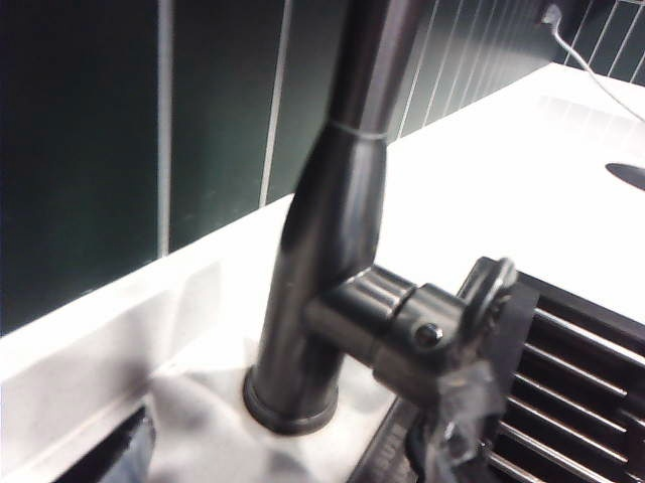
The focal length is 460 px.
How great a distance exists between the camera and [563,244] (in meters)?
0.47

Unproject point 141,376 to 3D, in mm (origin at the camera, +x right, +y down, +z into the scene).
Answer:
(-89, 63, 216)

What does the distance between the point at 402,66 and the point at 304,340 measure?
4.30 inches

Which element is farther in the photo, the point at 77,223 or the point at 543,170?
the point at 543,170

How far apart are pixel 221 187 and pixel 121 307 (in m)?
0.08

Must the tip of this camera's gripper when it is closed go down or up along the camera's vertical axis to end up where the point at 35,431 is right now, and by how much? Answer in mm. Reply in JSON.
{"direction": "down", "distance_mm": 33}

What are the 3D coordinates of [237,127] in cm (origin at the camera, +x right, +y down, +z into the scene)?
(-4.6, -5.6, 22.3)

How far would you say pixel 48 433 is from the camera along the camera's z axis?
0.582ft

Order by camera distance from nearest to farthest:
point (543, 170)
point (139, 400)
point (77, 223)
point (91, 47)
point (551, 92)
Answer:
point (91, 47), point (77, 223), point (139, 400), point (543, 170), point (551, 92)

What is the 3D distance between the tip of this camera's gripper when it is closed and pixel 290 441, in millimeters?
127

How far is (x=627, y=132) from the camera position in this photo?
1.09 m

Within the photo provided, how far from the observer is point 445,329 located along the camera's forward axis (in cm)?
15.5

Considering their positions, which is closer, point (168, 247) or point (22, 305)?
point (22, 305)

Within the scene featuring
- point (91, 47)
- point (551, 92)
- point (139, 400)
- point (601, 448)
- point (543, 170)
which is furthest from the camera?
point (551, 92)

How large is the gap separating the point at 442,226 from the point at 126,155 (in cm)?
33.1

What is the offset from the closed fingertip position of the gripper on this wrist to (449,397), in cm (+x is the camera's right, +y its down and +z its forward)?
(4.8, 1.3, 5.5)

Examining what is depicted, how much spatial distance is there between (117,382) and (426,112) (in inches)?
16.69

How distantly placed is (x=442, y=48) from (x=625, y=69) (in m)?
1.52

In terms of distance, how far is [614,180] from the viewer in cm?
71.4

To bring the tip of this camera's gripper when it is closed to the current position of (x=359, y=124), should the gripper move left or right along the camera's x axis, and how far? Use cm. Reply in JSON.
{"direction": "right", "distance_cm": 1.9}

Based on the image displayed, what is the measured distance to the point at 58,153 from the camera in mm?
148

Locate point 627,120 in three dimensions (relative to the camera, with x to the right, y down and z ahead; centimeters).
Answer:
(79.9, -33.1, 123.9)

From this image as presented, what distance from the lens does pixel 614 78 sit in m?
1.63

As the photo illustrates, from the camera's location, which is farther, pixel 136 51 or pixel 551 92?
pixel 551 92

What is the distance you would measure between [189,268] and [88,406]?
7.1 cm

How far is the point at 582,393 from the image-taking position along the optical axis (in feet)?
1.19

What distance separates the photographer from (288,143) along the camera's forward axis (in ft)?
0.90
